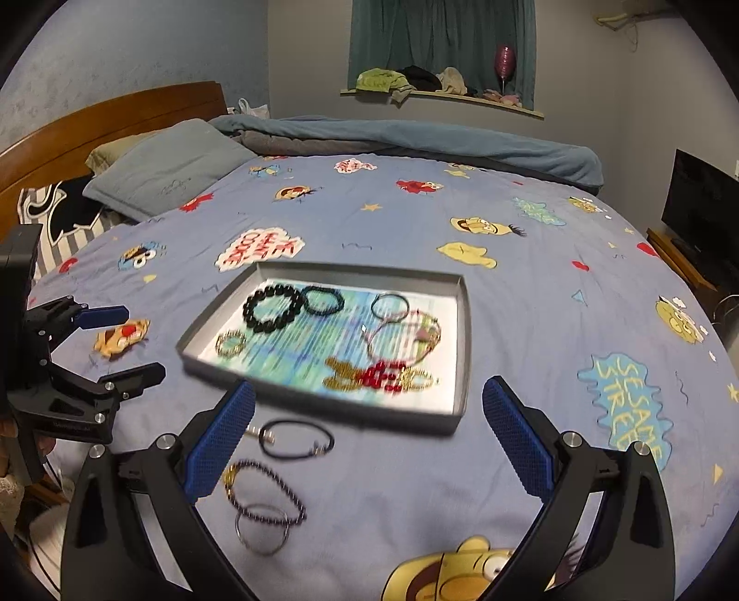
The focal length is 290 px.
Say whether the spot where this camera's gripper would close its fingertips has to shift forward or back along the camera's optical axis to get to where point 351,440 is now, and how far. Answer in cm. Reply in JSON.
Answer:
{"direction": "forward", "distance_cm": 8.2}

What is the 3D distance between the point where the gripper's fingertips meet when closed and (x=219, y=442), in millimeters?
73

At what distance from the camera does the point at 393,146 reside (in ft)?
3.39

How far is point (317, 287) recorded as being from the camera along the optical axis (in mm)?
377

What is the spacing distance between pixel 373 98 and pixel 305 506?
239.8cm

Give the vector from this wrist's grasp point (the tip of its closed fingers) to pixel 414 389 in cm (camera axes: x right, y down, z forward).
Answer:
(4.3, 4.2, 11.7)

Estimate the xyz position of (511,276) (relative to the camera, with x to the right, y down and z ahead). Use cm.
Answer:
(21.9, -4.0, 38.6)

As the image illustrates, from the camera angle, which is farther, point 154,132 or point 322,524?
point 154,132

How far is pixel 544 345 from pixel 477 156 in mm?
950

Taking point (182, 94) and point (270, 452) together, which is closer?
point (270, 452)

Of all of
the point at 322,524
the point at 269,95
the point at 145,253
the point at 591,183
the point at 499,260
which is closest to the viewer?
the point at 322,524

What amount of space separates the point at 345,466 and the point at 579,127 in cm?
261.9

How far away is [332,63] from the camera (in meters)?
1.65

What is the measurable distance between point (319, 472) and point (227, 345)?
187mm

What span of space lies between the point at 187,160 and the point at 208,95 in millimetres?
874

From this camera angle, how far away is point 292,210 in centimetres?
61.2

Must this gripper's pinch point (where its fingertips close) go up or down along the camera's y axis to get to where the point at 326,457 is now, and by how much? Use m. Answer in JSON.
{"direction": "down", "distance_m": 0.086}

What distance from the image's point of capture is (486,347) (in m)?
0.28

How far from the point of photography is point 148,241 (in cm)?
51.8

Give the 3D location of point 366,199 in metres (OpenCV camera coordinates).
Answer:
(0.001, -0.250, 0.656)

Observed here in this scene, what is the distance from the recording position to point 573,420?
20.1 centimetres

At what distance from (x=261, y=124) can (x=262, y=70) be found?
1.23 meters

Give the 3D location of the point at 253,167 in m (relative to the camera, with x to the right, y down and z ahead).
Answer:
(-0.427, -0.514, 0.936)

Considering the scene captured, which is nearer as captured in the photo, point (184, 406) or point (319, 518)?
point (319, 518)

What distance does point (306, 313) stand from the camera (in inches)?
13.48

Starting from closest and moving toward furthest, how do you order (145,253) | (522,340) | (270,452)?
(270,452) → (522,340) → (145,253)

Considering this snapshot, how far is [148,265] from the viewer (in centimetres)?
44.9
